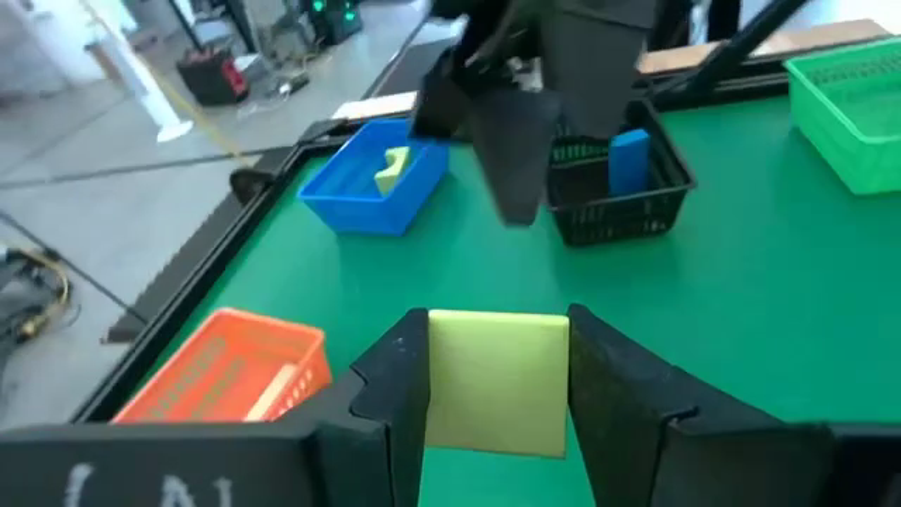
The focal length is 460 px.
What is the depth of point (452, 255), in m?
0.43
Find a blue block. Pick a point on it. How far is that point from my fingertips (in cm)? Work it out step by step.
Where the fingertips would meet: at (496, 337), depth ≈ 11.0 cm
Blue block: at (629, 158), depth ≈ 38.8 cm
Forward = object depth - fingertip depth = 38.8 - 11.0 = 27.8 cm
Right of the fingertips ≈ 14.0 cm
Down from the fingertips ≈ -10.4 cm
Distance = √(forward² + right² + down²) = √(27.8² + 14.0² + (-10.4)²) = 32.8 cm
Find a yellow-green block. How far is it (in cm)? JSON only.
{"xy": [496, 380], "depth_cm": 11.1}
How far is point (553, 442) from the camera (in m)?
0.11
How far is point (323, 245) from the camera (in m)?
0.49
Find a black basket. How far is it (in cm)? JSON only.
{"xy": [614, 217], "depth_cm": 35.6}
